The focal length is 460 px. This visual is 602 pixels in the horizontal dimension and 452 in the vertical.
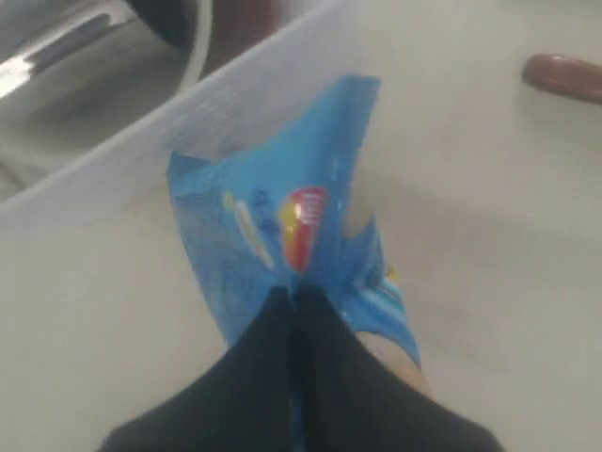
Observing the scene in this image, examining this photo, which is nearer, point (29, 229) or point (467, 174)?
point (467, 174)

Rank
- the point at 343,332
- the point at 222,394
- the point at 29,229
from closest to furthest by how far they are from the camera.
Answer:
the point at 222,394 → the point at 343,332 → the point at 29,229

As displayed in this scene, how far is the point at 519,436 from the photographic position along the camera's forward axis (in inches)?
7.90

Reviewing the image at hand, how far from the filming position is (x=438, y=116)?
0.689 ft

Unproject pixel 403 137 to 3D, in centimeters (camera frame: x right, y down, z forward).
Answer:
(4.8, -3.1, 21.4)

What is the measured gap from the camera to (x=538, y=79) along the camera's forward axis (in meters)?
0.198

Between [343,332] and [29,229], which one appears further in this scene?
[29,229]

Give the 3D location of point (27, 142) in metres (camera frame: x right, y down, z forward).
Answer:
(-0.109, -0.025, 0.187)

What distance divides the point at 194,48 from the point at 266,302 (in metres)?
0.105

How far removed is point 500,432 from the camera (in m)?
0.203

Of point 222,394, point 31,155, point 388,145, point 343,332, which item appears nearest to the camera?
point 222,394

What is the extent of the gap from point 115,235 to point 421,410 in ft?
0.739

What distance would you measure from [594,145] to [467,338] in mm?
97

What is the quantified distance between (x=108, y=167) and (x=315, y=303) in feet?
0.366

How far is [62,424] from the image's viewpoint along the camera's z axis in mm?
264

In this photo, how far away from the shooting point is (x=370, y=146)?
21.8 cm

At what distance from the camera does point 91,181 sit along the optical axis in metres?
0.186

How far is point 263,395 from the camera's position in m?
0.067

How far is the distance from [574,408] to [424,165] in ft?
0.391

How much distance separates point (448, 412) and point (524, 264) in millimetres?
157

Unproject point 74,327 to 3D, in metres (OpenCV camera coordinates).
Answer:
(-0.126, 0.068, 0.262)

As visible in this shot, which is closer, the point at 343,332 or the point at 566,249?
the point at 343,332

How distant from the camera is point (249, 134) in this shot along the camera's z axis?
0.757 ft
